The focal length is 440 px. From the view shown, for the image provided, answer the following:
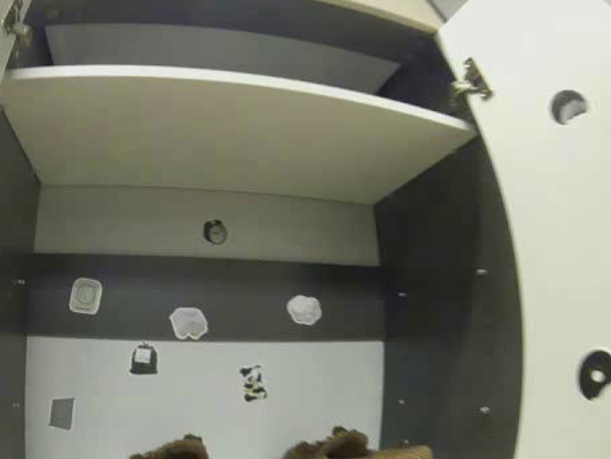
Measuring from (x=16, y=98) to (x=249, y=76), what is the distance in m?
0.222

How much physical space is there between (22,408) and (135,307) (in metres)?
0.209

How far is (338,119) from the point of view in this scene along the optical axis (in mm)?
446

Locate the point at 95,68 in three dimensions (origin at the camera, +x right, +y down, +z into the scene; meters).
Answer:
(-0.172, -0.176, 0.333)

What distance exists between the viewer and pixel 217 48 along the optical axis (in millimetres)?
527

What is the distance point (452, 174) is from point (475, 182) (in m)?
0.047

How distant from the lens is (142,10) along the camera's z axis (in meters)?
0.434

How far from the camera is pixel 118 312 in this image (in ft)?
1.576

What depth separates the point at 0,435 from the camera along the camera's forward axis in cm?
29.2

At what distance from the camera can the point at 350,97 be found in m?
0.416

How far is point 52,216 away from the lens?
1.609ft

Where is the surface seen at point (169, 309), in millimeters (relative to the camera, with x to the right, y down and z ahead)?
(-170, 114, 506)

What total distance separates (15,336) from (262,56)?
0.519 metres

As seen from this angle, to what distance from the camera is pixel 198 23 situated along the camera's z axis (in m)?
0.476

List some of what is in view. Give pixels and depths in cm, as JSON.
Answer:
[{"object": "shoe cabinet", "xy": [231, 133], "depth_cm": 45.4}]

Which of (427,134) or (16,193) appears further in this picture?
(427,134)

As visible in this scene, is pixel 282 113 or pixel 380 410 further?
pixel 380 410
